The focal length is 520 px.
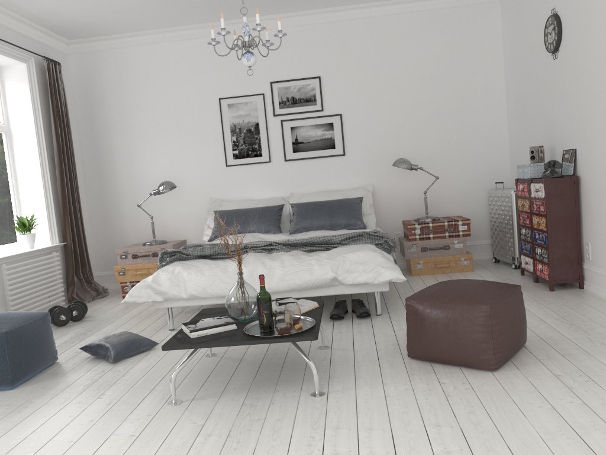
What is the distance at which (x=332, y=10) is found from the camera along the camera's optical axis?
599cm

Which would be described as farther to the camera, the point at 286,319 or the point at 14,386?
the point at 14,386

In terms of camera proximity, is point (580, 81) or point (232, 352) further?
point (580, 81)

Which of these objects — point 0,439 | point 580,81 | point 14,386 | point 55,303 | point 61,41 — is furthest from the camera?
point 61,41

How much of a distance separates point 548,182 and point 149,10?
4266mm

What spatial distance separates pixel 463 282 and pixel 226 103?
13.4ft

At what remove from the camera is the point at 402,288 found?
16.4ft

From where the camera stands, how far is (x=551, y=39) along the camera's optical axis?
4.53 metres

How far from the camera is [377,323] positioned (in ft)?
12.7

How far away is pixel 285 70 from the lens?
6153mm

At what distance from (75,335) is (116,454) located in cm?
242

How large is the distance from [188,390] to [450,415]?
4.66ft

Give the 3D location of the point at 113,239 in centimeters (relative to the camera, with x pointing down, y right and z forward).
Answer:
(15, -235, 651)

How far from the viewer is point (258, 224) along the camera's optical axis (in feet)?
18.6

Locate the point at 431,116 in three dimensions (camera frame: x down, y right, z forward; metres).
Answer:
(-1.28, 1.49, 6.06)

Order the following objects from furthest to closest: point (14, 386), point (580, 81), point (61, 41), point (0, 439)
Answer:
point (61, 41) > point (580, 81) > point (14, 386) > point (0, 439)

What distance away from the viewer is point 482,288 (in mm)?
2941

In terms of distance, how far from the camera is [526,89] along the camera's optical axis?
531 cm

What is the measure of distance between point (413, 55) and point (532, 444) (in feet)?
16.1

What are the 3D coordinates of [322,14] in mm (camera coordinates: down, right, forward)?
(-2444, 221, 6028)

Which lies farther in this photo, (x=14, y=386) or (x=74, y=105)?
(x=74, y=105)

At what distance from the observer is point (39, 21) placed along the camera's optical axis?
550cm

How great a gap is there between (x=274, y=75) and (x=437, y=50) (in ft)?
6.20
